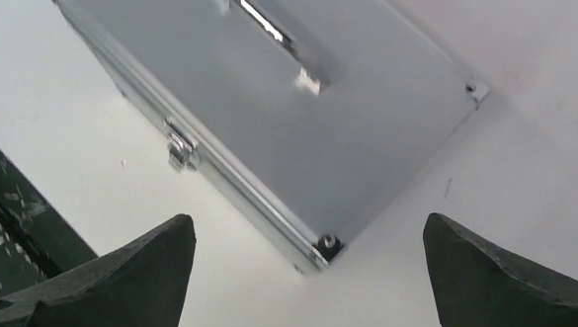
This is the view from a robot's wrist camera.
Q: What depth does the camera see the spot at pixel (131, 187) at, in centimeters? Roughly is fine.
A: Around 39 cm.
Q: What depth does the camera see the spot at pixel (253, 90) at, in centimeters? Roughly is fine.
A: Around 26 cm.
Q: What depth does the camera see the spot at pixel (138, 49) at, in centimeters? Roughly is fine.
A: Around 26 cm.
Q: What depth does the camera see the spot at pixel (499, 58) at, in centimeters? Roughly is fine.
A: Around 45 cm.
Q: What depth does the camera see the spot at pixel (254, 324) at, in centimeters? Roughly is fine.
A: Around 37 cm.
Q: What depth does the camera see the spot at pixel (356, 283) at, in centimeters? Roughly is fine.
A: Around 38 cm.
